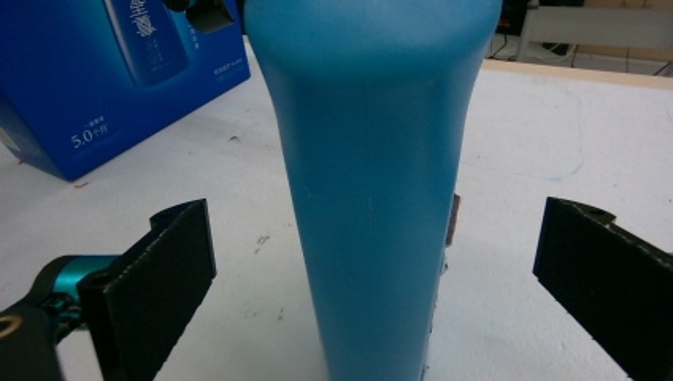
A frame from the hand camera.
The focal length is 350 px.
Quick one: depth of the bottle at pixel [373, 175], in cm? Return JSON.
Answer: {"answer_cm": 6.7}
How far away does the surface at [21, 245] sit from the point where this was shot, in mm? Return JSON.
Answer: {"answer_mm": 250}
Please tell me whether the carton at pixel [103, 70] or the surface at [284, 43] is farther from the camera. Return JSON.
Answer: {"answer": "carton at pixel [103, 70]"}
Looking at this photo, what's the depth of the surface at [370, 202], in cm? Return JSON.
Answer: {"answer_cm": 7.1}
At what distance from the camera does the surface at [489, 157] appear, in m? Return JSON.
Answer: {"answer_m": 0.287}
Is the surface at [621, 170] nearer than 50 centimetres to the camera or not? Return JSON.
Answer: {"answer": true}
